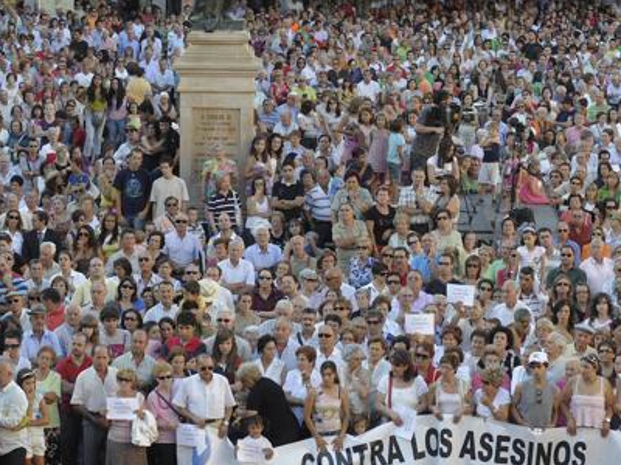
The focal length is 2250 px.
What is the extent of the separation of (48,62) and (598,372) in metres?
17.0

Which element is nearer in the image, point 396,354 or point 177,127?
point 396,354

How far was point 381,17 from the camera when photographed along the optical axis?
4691 cm

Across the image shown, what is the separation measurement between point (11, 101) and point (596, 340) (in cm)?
1403

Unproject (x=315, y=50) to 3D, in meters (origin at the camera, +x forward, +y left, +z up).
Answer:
(35.65, -0.09, 2.89)

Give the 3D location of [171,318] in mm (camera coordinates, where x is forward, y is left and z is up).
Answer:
(19163, 1183, -734)

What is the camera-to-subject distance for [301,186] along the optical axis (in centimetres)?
2413

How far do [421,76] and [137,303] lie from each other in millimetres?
13806

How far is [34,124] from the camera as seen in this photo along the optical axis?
90.6ft

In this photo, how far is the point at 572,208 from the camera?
22720mm

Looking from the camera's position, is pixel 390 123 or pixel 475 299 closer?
pixel 475 299

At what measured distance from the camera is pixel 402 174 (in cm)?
2574

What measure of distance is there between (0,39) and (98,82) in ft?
25.3

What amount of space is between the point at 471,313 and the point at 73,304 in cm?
345

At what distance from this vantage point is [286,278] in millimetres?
20178

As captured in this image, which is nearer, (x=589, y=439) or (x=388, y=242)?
(x=589, y=439)

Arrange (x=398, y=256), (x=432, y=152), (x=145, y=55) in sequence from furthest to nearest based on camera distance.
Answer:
(x=145, y=55)
(x=432, y=152)
(x=398, y=256)

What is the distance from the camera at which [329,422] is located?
17.4 metres

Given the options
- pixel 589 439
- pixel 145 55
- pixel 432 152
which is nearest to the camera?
pixel 589 439

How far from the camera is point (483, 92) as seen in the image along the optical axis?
3391 centimetres

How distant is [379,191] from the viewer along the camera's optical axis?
23.2m

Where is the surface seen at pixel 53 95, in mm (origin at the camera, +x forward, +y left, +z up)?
(30600, 3488, 1865)

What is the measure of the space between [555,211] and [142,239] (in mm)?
5882
